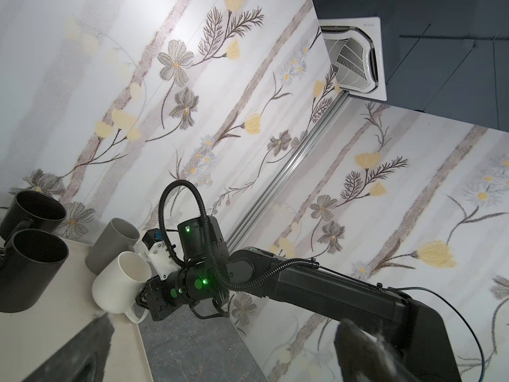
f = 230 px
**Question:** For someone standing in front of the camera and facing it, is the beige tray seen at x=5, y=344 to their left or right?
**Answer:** right

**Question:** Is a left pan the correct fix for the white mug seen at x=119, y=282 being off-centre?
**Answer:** yes

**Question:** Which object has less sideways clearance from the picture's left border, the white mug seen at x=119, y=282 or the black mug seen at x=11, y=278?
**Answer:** the black mug

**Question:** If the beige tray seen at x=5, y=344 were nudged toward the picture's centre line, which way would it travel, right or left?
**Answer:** right

